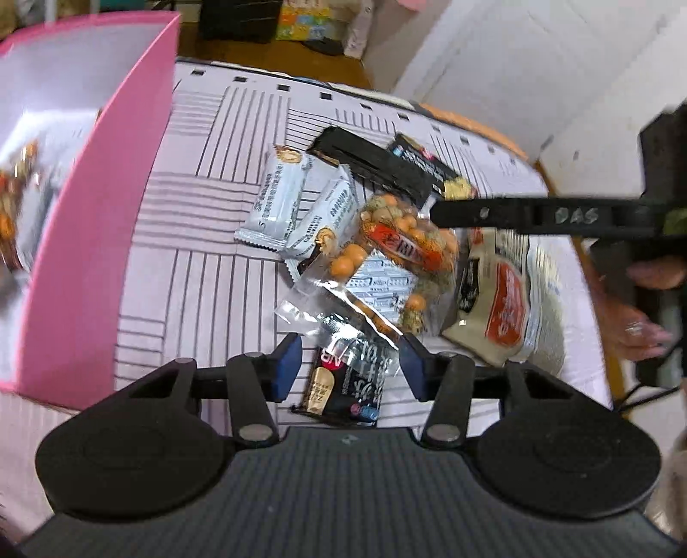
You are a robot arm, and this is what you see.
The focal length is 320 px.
- What's the distance from my viewpoint to the surface at 160,140?
- 23.4 cm
- How far does the camera sit from the surface at 362,13?
- 120.3 cm
- Estimate the real-world distance between the surface at 457,99 and the surface at 160,140.
- 131.1 cm
- In this picture, how far from the camera is the surface at 457,99?
- 120.0 cm
- Please report the distance between the lens and the surface at 520,165.
- 48.6 cm
